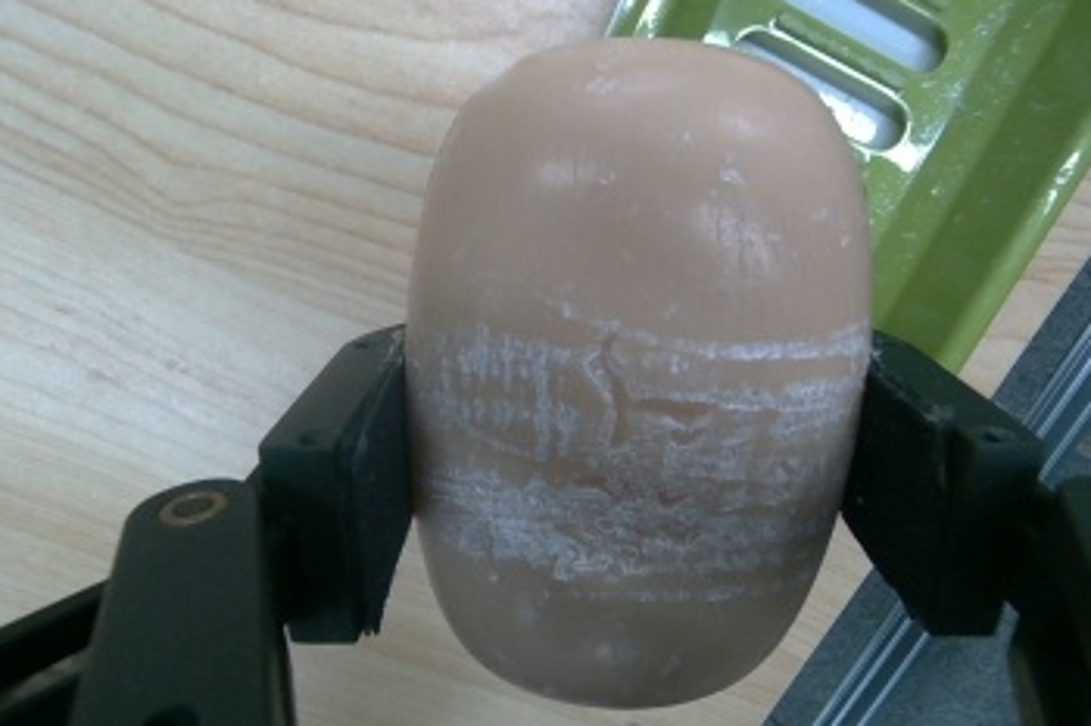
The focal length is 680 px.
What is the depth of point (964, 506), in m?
0.07
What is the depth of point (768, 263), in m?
0.07
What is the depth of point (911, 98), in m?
0.15
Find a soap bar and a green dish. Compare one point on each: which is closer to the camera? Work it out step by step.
Soap bar: at (640, 338), depth ≈ 6.7 cm
Green dish: at (983, 104), depth ≈ 14.7 cm
Depths: 6.7 < 14.7
Answer: soap bar
